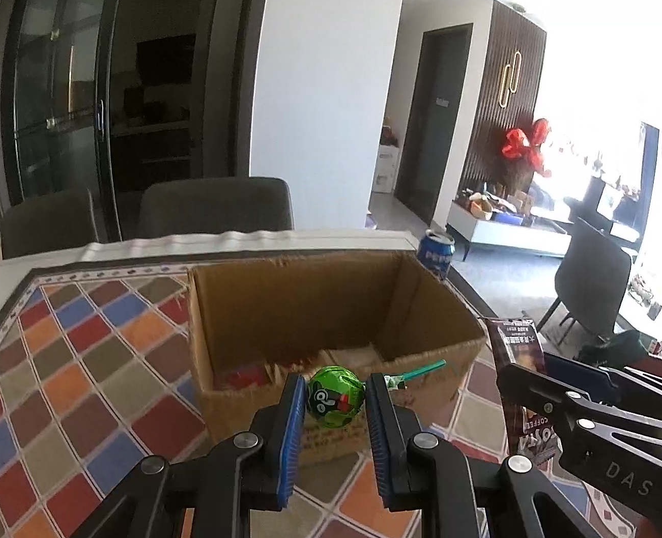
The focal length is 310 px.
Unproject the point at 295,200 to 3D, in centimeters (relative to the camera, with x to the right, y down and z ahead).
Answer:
(-17.0, -33.1, 147.1)

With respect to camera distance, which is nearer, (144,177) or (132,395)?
(132,395)

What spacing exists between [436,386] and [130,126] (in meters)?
3.594

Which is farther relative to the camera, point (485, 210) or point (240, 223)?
point (485, 210)

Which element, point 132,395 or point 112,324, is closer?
point 132,395

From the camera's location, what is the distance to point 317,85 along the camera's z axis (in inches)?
47.33

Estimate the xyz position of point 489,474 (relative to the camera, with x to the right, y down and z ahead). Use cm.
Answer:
(4.2, 5.2, 6.1)

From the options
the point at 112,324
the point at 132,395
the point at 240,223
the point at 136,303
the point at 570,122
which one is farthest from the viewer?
the point at 570,122

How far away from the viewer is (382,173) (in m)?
3.604

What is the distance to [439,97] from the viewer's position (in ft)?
9.732

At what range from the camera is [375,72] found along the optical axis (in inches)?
48.09

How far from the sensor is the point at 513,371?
13.3 centimetres

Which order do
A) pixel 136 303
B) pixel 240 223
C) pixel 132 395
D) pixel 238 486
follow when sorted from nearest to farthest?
pixel 238 486
pixel 132 395
pixel 136 303
pixel 240 223

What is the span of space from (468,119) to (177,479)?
2.813m

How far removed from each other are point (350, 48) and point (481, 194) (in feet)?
5.415

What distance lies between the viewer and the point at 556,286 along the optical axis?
128.0 cm

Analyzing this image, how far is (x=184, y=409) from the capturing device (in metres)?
0.297

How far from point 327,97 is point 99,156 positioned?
1.123m

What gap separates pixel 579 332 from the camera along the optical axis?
1.704 metres

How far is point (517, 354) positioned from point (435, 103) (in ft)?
12.029

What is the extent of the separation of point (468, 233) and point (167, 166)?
2.924 metres

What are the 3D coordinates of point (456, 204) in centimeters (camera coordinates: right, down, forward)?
(103.8, -55.7, 242.7)

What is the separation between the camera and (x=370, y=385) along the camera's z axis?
0.107 meters
